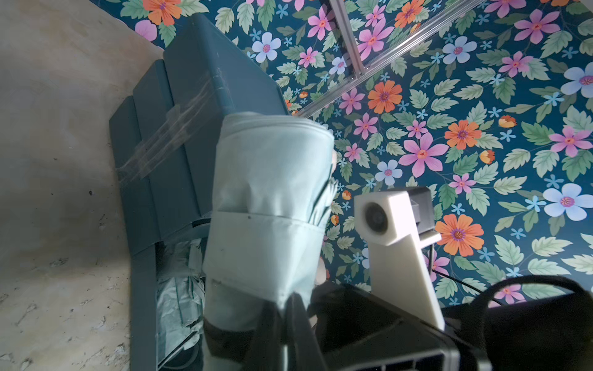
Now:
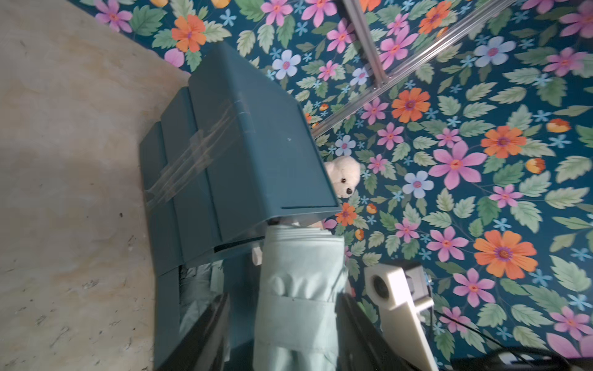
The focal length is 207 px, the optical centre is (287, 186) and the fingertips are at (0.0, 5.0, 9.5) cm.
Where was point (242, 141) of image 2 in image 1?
[220, 116]
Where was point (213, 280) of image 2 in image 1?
[191, 258]
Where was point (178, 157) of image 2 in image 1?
[153, 133]
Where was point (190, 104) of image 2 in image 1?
[166, 78]
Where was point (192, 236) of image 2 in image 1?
[169, 212]
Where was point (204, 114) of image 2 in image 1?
[181, 88]
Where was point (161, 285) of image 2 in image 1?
[137, 263]
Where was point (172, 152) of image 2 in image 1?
[146, 128]
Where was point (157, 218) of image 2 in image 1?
[131, 196]
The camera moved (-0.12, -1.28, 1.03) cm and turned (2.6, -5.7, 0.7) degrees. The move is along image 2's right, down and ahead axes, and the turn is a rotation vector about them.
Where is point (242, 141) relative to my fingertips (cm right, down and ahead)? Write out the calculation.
Match in image 1: (220, 116)
Lens distortion: small, but non-square pixels can throw off triangulation
Estimated depth ~ 20.2 cm
Right of the camera ~ -4.4 cm
Down from the camera ~ -4.2 cm
From the fingertips = (right, down, depth) - fingertips = (-4.4, -4.2, 20.2) - (0.0, 5.0, 9.5) = (-4.4, -9.2, 10.7) cm
Between the fingers? no
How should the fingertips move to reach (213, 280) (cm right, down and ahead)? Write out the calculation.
Match in image 1: (191, 258)
Lens distortion: small, but non-square pixels can throw off triangulation
Estimated depth ~ 29.8 cm
Right of the camera ~ -10.5 cm
Down from the camera ~ 12.5 cm
From the fingertips = (right, down, depth) - fingertips = (-10.5, 12.5, 29.8) - (0.0, 5.0, 9.5) = (-10.5, 7.5, 20.3) cm
Between the fingers? no
